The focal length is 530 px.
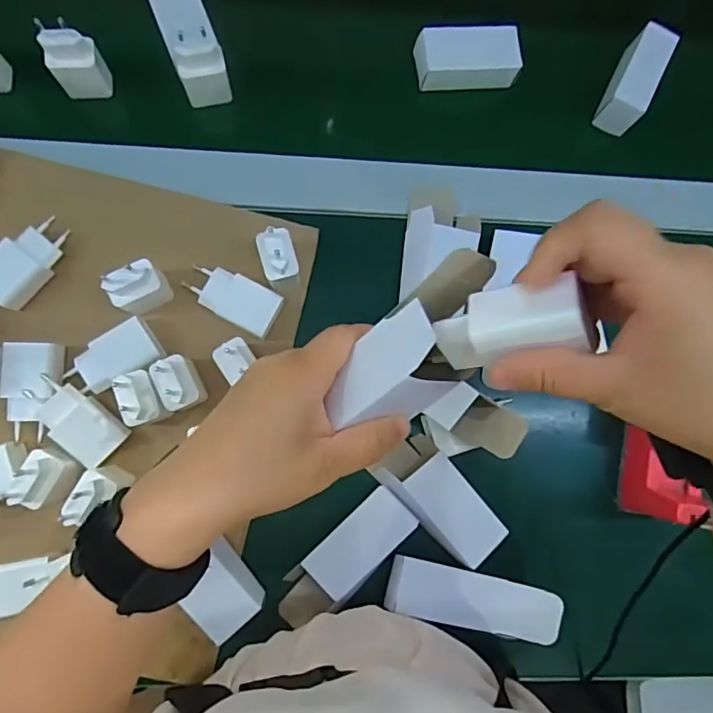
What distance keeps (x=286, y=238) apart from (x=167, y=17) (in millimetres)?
238

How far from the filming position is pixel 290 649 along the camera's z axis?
1.147ft

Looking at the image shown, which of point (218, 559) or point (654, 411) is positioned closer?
point (654, 411)

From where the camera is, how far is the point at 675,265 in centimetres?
18.4

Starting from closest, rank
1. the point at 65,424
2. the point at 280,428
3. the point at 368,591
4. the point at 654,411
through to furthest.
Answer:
the point at 654,411, the point at 280,428, the point at 65,424, the point at 368,591

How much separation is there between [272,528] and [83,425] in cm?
17.3

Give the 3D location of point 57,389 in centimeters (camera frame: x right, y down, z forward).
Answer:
(-23.3, 2.6, 41.1)

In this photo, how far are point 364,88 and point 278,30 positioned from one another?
0.489ft

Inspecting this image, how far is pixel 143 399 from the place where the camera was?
0.400 meters

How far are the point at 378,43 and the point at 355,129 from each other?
126 millimetres

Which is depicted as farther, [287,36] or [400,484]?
[287,36]

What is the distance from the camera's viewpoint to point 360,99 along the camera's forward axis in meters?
0.832

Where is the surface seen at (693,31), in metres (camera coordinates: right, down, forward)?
(0.578, -0.557, 0.905)

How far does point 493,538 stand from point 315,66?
719mm

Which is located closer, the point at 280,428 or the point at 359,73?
the point at 280,428

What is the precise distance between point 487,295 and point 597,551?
356 mm

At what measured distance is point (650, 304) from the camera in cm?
18.7

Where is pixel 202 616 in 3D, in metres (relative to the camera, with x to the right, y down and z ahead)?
(-0.117, 0.198, 0.402)

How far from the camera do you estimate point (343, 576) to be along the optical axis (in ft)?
1.366

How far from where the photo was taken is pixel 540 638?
421 mm

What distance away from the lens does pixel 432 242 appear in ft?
1.511

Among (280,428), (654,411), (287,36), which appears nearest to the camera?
(654,411)

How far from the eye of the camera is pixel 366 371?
244 millimetres
